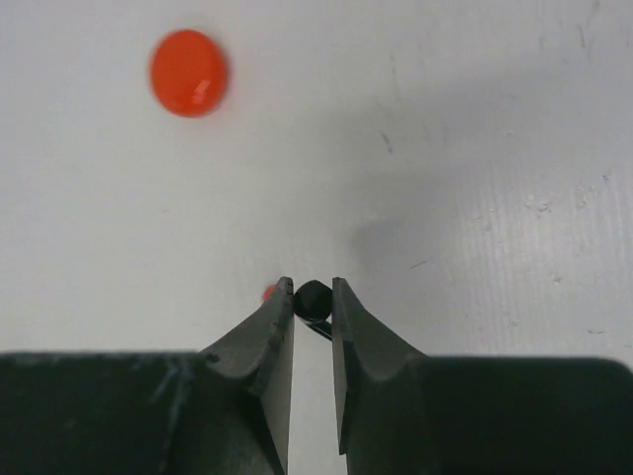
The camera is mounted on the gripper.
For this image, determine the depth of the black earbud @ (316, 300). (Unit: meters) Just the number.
0.146
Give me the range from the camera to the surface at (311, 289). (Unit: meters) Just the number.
0.148
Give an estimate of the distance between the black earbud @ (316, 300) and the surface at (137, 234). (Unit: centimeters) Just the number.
16.6
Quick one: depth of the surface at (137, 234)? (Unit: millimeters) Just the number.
257
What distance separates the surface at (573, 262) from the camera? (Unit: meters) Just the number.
0.186
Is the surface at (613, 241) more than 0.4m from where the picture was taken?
no
